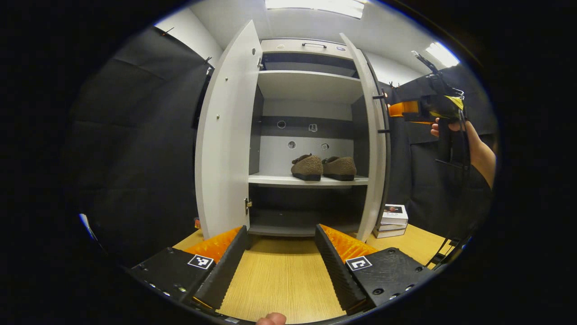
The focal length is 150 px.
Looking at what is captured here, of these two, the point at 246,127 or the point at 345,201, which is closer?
the point at 246,127

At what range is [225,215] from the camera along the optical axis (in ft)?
0.905

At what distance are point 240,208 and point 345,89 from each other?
0.646 metres

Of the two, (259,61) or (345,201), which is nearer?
(259,61)

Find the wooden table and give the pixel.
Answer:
(279,280)

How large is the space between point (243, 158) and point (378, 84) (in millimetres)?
552

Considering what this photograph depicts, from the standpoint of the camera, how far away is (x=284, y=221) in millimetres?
538

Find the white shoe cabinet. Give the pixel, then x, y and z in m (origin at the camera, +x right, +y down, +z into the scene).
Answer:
[306,81], at (0.079, -0.373, 0.481)

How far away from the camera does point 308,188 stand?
2.330ft

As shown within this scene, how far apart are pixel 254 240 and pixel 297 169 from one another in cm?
41.4

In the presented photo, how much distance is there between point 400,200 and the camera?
89.8 centimetres

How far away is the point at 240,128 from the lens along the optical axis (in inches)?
13.92

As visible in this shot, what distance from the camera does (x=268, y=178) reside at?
1.510ft

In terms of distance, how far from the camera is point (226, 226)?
0.271 m

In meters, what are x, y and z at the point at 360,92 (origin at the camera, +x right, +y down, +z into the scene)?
(0.324, -0.360, 0.500)

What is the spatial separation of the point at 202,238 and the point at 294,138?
0.718 m

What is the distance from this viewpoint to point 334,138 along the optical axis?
27.69 inches

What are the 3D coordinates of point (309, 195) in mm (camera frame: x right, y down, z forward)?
(118, 179, 714)

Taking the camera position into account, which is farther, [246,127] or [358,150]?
[358,150]
